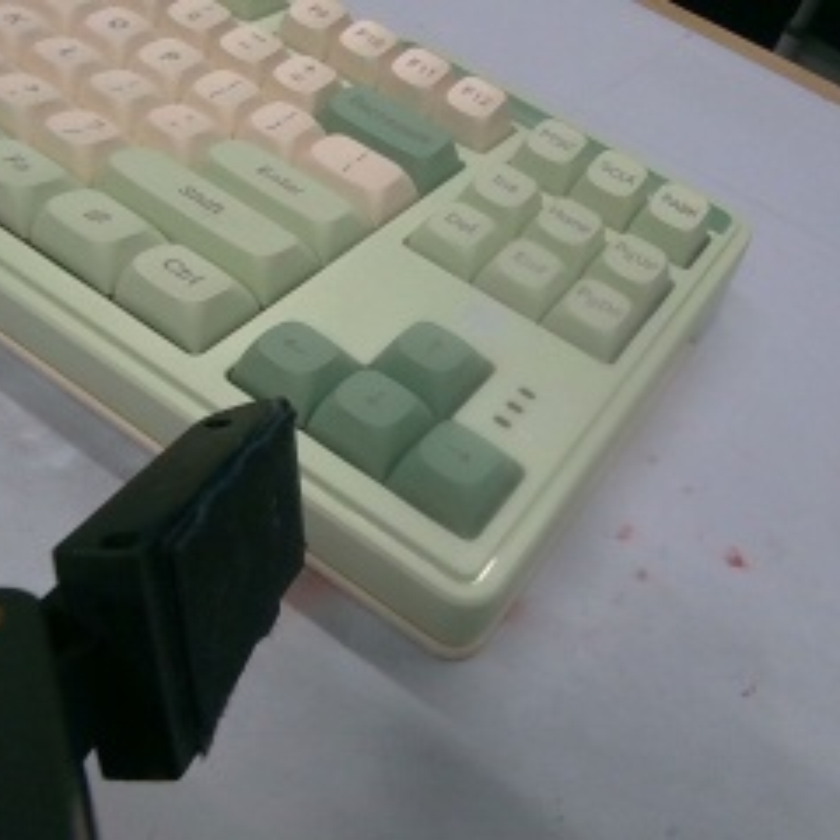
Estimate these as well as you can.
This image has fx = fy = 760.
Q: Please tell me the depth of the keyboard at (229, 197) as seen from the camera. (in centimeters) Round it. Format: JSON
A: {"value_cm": 17}
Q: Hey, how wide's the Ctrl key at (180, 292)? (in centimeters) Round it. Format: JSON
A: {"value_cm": 2}
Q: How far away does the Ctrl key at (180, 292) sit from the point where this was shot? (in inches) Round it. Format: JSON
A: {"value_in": 6}
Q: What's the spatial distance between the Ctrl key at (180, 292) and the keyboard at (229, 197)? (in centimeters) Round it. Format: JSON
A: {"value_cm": 3}
